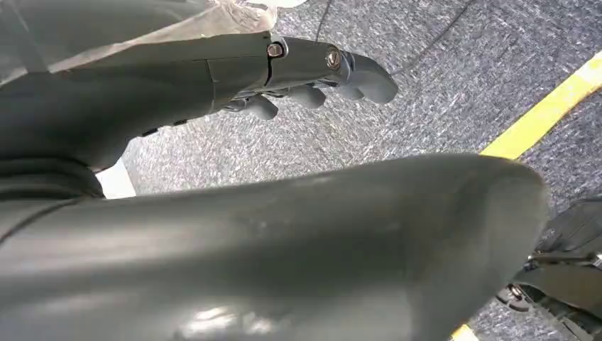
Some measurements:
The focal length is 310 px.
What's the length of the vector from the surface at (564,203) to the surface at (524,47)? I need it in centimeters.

about 23.0cm

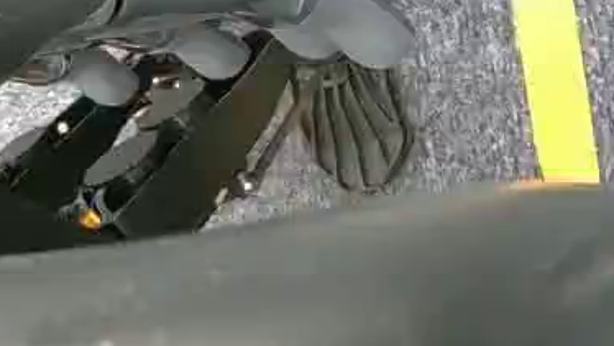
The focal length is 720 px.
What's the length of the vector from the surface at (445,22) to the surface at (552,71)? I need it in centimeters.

about 7.2cm

